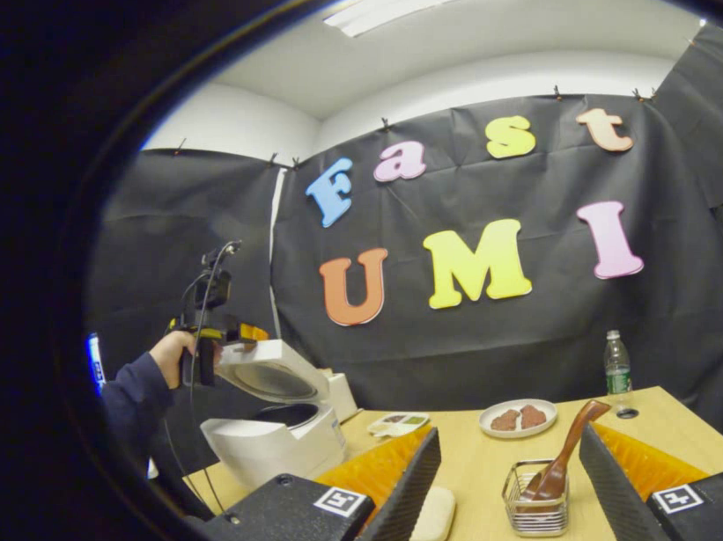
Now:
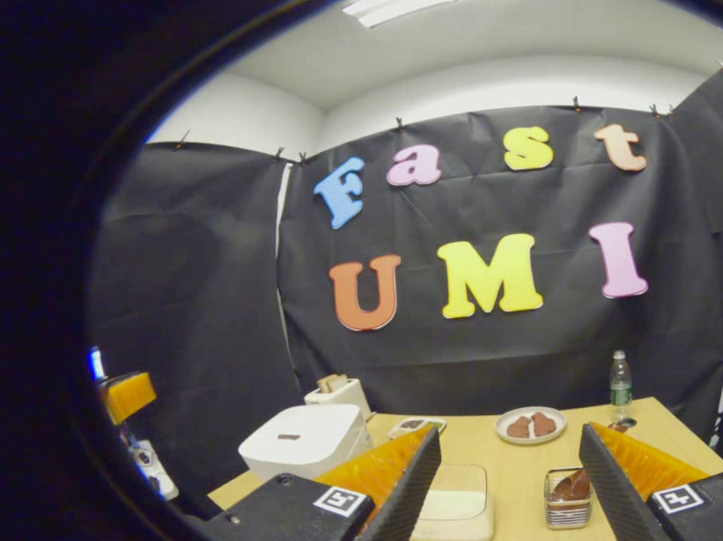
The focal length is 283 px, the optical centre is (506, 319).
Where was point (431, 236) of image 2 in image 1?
[417, 227]
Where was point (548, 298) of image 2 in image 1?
[537, 283]
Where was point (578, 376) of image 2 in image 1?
[574, 366]
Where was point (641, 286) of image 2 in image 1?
[636, 264]
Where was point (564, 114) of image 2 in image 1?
[546, 103]
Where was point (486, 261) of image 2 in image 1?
[472, 249]
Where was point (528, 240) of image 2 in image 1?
[514, 225]
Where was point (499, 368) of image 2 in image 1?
[489, 359]
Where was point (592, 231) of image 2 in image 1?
[579, 212]
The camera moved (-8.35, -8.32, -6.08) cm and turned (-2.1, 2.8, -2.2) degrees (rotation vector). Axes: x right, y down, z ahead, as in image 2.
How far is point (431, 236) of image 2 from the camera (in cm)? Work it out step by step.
In image 1: (417, 227)
Lens distortion: too large to triangulate
Depth ≈ 98.9 cm
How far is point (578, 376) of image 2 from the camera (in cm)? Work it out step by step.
In image 1: (574, 366)
Lens distortion: too large to triangulate
Depth ≈ 98.7 cm
